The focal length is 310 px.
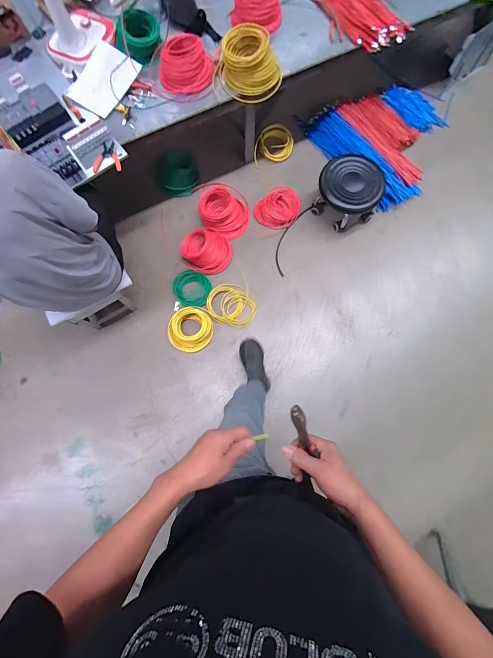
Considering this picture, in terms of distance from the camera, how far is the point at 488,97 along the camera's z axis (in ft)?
6.031

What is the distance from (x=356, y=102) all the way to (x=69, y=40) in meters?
1.361

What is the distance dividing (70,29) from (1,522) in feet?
6.959

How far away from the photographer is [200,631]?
22.6cm

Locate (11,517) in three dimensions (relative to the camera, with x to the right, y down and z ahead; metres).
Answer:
(-1.026, 0.824, 1.352)

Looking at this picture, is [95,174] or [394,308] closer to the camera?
[95,174]

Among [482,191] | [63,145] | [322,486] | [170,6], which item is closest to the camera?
[322,486]

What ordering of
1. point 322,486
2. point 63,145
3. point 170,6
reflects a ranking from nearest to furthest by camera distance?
point 322,486 → point 63,145 → point 170,6

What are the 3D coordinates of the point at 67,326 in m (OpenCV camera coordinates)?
(-0.855, -0.012, 1.481)

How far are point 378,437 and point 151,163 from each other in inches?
65.28

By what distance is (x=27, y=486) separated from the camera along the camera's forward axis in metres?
1.380

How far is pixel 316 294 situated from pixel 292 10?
132.1cm

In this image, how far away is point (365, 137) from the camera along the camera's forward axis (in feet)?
5.330

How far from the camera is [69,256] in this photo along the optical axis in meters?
0.973

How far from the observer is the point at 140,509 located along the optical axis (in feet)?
1.425

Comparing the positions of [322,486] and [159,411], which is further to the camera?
[159,411]

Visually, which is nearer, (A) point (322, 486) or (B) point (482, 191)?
(A) point (322, 486)

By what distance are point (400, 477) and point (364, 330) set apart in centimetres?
68.8

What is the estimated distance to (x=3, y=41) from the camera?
52.33 inches

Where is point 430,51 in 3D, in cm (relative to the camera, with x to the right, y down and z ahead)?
(98.3, -148.4, 165.5)

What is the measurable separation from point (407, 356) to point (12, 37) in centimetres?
227.7

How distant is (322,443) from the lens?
0.506 m

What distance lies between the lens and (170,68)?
1.283 m
